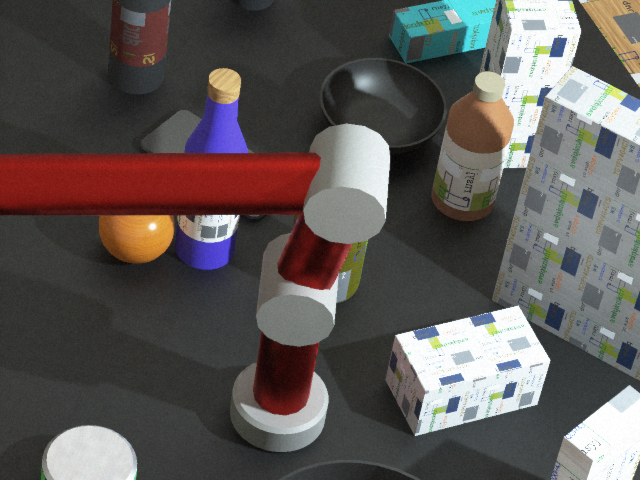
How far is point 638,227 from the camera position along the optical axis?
2.119m

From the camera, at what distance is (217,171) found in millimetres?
1911

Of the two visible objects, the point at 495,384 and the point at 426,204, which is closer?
the point at 495,384

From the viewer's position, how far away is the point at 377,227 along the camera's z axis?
191.1 cm

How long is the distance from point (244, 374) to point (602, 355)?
14.25 inches

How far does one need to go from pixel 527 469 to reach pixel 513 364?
0.326ft

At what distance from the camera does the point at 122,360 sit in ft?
7.171

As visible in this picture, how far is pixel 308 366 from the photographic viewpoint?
6.824ft

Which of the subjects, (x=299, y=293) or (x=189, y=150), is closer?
(x=299, y=293)

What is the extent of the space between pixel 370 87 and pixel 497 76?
22.7 cm

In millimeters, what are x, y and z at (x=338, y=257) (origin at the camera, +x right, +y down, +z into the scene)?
(16, 15, 1964)

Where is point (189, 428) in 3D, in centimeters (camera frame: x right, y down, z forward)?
(-12.1, 17.5, 214.0)

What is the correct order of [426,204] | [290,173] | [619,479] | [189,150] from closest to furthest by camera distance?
[290,173], [619,479], [189,150], [426,204]

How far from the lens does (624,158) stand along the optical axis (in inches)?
81.78

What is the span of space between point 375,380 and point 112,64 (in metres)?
0.470

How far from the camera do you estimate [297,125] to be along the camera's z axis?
7.966ft

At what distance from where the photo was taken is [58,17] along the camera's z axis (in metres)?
2.498
